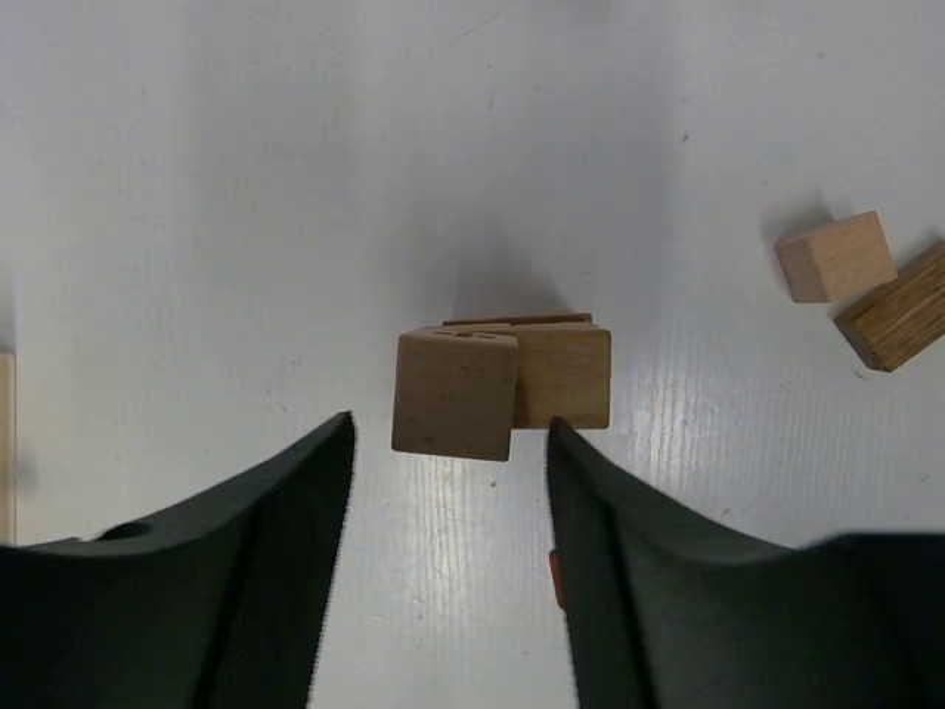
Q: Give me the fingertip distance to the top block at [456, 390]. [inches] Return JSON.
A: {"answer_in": 0.5}
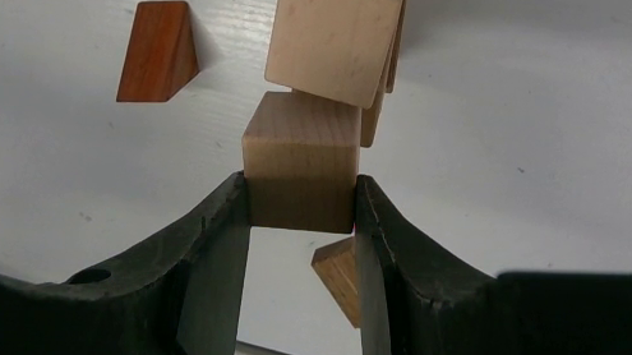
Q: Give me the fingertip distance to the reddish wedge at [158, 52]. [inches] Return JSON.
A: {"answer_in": 5.9}
